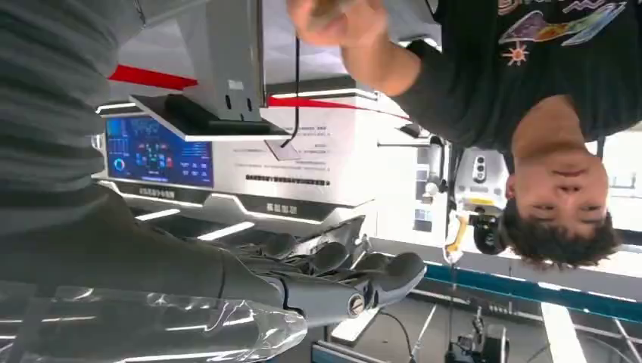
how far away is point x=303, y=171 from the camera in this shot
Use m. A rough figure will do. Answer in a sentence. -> I'd estimate 5.4 m.
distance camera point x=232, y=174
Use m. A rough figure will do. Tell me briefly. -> Depth: 6.0 m.
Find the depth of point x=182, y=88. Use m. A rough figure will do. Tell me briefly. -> Estimated at 1.1 m.
